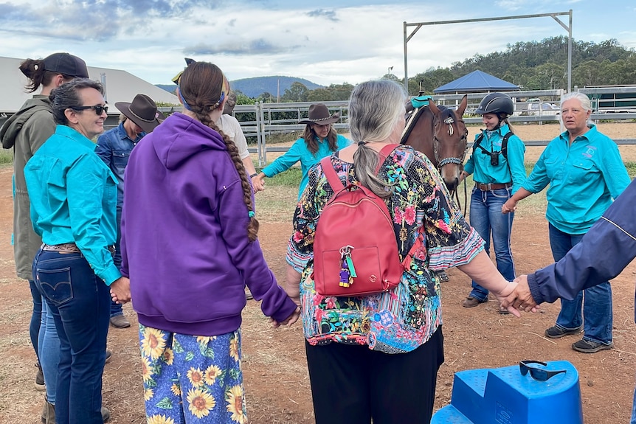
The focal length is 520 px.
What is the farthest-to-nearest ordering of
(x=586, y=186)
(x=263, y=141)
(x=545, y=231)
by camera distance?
(x=263, y=141)
(x=545, y=231)
(x=586, y=186)

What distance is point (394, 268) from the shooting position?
1.91 meters

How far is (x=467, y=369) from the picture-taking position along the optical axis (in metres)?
3.94

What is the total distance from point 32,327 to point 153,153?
2.30 m

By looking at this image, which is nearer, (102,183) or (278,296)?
(278,296)

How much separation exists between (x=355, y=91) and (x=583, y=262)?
42.2 inches

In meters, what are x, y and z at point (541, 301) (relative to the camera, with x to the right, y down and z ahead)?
(0.98, 0.39, 2.28)

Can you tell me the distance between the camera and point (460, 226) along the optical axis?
2109 mm

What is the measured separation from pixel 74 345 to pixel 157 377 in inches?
33.4

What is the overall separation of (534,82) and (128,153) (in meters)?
56.9

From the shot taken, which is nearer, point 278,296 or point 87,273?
point 278,296

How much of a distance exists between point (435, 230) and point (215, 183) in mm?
894

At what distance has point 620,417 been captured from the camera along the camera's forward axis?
10.7ft

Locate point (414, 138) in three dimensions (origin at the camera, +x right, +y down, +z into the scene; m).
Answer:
(1.03, -0.78, 5.56)

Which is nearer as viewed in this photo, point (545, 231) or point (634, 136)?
point (545, 231)

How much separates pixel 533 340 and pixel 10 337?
4.71m

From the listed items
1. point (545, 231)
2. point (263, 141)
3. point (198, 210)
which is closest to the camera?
point (198, 210)

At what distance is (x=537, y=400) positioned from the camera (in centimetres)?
235

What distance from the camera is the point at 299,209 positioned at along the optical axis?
86.5 inches

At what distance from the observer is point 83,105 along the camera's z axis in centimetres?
278

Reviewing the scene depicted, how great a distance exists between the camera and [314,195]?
2139 millimetres

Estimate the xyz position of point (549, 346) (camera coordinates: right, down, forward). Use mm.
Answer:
(1910, 1115, 4297)

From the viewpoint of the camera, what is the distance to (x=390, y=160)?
203 centimetres
